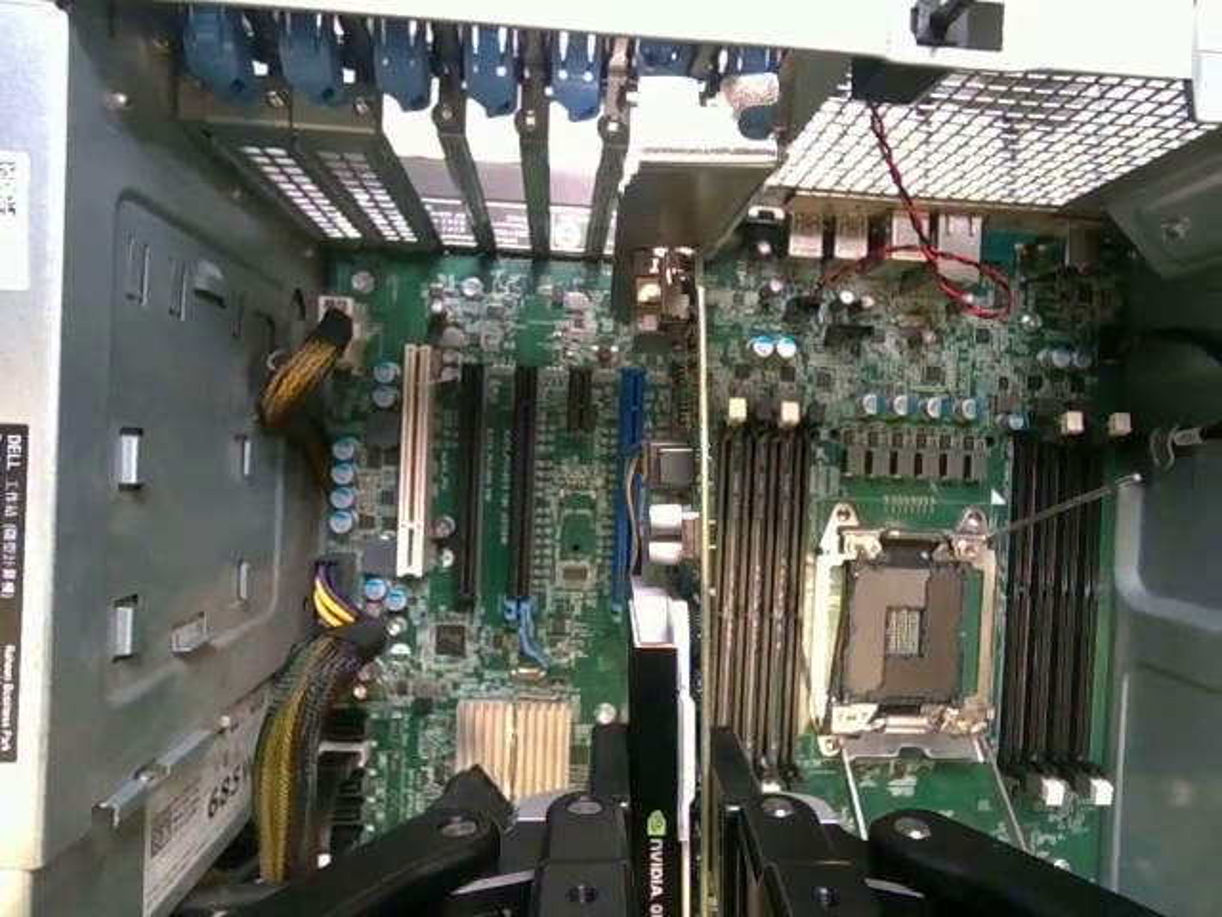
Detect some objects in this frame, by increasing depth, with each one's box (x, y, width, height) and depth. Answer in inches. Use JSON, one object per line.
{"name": "blue plastic latch", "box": [277, 11, 69, 94], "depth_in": 6.5}
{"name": "blue plastic latch", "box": [183, 6, 73, 93], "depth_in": 6.5}
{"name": "blue plastic latch", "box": [372, 19, 60, 92], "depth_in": 6.6}
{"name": "blue plastic latch", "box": [464, 25, 53, 92], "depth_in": 6.7}
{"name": "blue plastic latch", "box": [552, 32, 51, 90], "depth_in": 6.7}
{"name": "blue plastic latch", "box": [634, 40, 63, 36], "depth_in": 7.1}
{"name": "blue plastic latch", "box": [724, 48, 59, 91], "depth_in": 7.2}
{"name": "black yellow cable bundle", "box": [254, 617, 132, 266], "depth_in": 8.4}
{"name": "black yellow cable bundle", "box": [258, 309, 95, 172], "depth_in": 8.9}
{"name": "white expansion slot", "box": [397, 344, 36, 233], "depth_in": 11.0}
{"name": "black memory slot", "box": [456, 365, 29, 239], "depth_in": 11.3}
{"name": "black memory slot", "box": [506, 367, 32, 233], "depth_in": 11.3}
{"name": "blue expansion slot", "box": [611, 369, 36, 242], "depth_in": 11.4}
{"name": "green computer motherboard", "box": [328, 229, 795, 648], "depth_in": 11.6}
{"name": "black memory slot", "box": [779, 432, 34, 349], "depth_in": 11.8}
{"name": "black memory slot", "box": [754, 434, 33, 342], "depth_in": 11.8}
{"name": "black memory slot", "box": [714, 432, 31, 294], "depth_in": 11.8}
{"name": "black memory slot", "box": [1048, 443, 37, 331], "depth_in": 12.1}
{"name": "black memory slot", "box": [1069, 445, 35, 325], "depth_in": 12.1}
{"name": "black memory slot", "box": [999, 436, 38, 340], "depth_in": 12.2}

